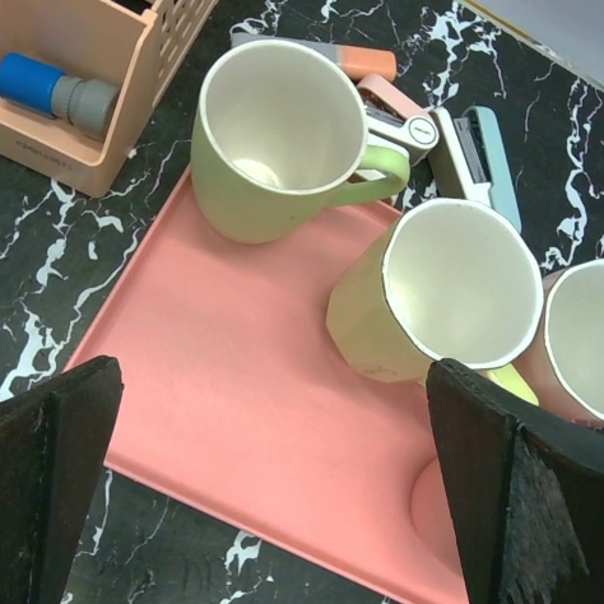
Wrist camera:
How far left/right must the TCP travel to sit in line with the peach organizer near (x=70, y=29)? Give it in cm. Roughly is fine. 11 centimeters left
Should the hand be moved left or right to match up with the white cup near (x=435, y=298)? Right
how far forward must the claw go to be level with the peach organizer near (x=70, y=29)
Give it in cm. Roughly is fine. 22 centimeters
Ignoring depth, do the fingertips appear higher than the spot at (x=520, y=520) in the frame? Yes
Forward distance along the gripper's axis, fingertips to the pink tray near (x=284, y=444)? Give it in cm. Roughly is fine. 6 centimeters
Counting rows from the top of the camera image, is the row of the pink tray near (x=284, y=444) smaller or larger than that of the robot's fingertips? Larger
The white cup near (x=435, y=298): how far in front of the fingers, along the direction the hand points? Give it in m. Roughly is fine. 0.13 meters
